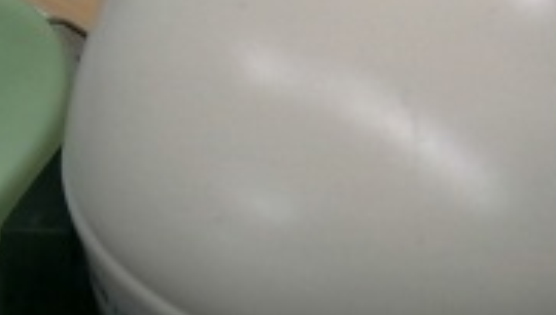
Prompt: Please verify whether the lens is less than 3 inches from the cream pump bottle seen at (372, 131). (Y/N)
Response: Y

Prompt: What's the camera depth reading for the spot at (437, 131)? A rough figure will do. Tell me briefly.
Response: 2 inches from the camera.

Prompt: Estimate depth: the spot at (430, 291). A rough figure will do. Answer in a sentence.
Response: It's 2 inches away.

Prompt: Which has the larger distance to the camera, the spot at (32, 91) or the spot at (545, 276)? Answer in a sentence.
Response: That would be the spot at (32, 91).

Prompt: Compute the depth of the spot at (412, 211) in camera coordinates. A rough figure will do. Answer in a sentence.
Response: It's about 2 inches away.

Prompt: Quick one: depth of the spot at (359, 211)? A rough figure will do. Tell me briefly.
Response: Roughly 2 inches.

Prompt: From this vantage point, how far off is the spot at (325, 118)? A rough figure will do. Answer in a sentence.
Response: That's 2 inches.

